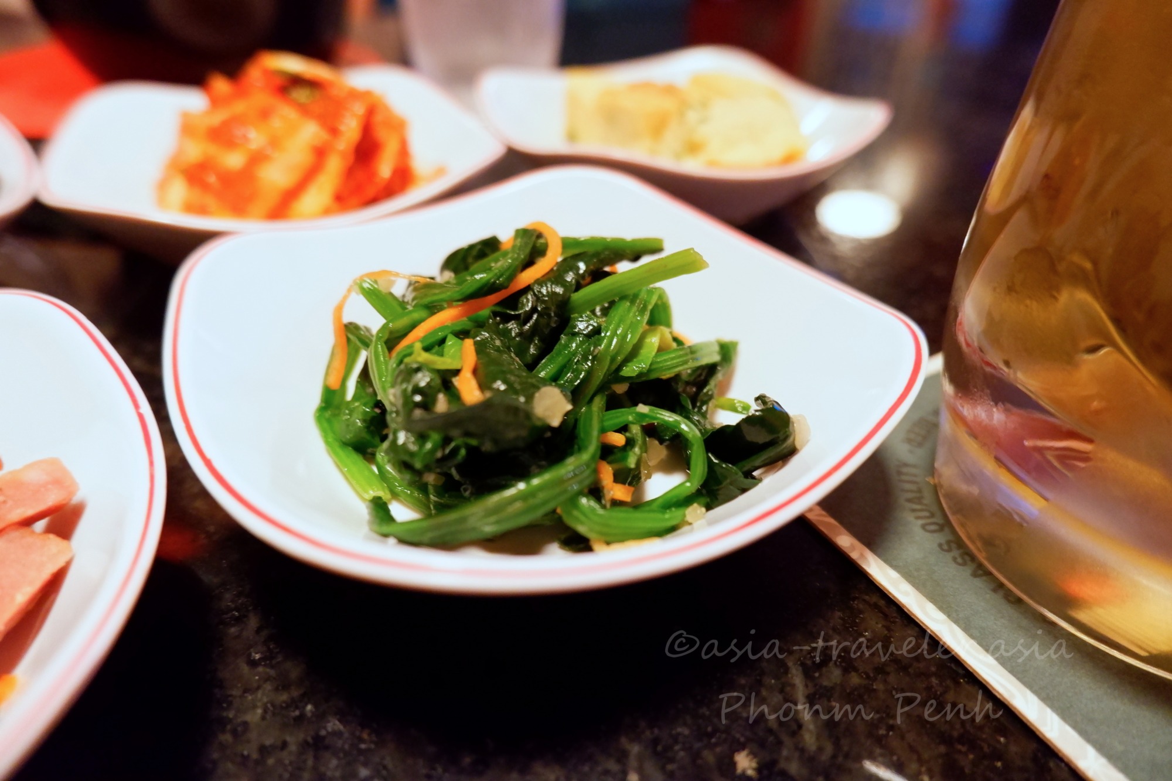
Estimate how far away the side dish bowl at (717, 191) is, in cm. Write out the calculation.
Edges: (485, 72), (825, 179)
True size ≈ 12.7 cm
Size in pixels = sqrt((825 - 485)^2 + (179 - 72)^2) = 356 px
Focal length ≈ 750 px
Distance from the camera = focal length * true size / size in pixels = 750 * 12.7 / 356 = 26.8 cm
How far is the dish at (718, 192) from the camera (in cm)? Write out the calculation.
Edges: (490, 68), (828, 175)
True size ≈ 12.6 cm
Size in pixels = sqrt((828 - 490)^2 + (175 - 68)^2) = 355 px
Distance from the camera = focal length * true size / size in pixels = 750 * 12.6 / 355 = 26.6 cm
